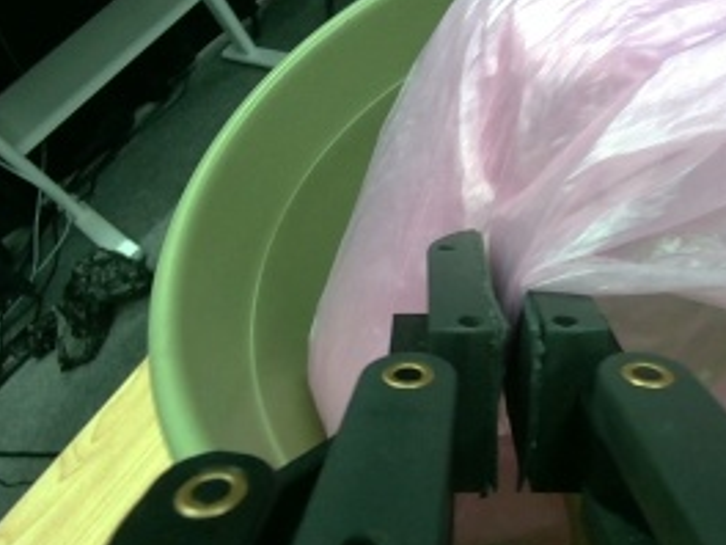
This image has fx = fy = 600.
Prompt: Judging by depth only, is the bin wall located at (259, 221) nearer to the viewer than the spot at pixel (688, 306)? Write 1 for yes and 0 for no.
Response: 0

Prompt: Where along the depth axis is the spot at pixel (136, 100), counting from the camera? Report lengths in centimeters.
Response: Its depth is about 208.1 centimeters.

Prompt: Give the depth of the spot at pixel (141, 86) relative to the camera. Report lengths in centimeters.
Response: Approximately 208.3 centimeters.

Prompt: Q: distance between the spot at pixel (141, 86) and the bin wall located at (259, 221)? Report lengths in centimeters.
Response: Just about 209.7 centimeters.

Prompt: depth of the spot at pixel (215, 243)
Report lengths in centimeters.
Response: Depth: 17.8 centimeters.

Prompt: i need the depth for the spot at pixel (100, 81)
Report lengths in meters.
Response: Estimated at 1.818 meters.

